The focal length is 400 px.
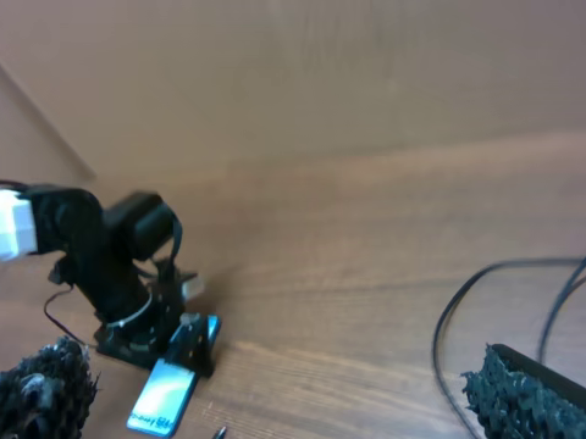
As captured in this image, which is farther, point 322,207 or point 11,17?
point 11,17

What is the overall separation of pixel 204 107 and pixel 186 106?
0.039 meters

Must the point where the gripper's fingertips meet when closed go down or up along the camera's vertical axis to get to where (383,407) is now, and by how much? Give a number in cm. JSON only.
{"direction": "down", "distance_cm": 15.7}

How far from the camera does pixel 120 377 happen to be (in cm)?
56.0

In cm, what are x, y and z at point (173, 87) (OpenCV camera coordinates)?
(-21.7, -24.1, 71.6)

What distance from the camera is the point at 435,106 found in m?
0.594

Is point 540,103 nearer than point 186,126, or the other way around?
point 540,103

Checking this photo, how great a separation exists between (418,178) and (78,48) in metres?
0.648

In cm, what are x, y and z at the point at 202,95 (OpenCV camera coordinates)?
(-16.4, -22.4, 71.1)

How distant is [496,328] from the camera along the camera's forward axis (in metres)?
0.414

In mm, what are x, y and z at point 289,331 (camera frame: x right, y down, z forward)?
(-4, 143, 507)

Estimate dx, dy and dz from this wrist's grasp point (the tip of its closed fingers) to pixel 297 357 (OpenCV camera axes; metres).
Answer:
(0.006, 0.132, 0.382)

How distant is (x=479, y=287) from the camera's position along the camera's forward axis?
45.2 cm

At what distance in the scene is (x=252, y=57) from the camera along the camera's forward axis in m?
0.625

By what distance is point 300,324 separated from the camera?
508mm

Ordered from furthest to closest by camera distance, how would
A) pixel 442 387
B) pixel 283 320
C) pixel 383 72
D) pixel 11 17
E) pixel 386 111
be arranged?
pixel 11 17 → pixel 386 111 → pixel 383 72 → pixel 283 320 → pixel 442 387

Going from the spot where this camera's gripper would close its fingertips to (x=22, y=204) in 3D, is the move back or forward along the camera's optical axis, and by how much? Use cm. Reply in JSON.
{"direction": "forward", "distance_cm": 24.8}

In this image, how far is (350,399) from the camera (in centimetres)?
42.0

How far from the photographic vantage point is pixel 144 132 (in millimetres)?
829

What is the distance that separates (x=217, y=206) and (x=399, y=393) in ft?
1.583

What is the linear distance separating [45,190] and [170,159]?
51.8cm

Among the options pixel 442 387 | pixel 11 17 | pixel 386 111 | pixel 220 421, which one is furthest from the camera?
pixel 11 17

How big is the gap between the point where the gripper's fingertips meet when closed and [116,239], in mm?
371

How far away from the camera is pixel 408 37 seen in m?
0.531

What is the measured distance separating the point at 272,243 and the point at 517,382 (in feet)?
1.825

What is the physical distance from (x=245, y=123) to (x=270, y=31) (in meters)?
0.186

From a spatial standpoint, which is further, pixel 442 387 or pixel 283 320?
pixel 283 320
